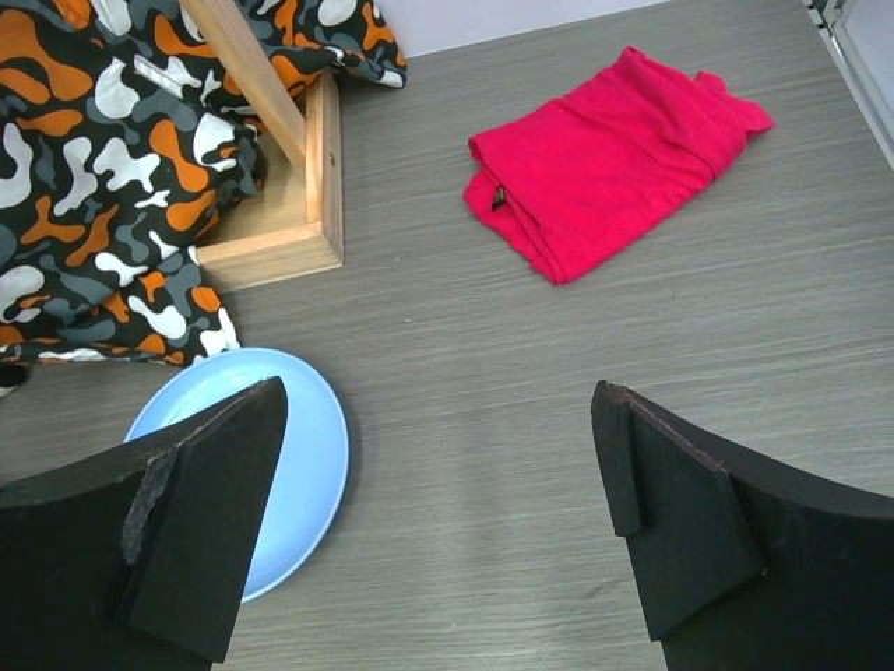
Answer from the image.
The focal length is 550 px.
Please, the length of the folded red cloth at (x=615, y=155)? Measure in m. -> 0.239 meters
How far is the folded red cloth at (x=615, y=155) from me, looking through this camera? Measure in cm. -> 47.4 centimeters
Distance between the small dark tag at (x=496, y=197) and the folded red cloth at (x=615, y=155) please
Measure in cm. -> 10.9 centimeters
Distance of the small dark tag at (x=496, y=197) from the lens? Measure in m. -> 0.483 meters
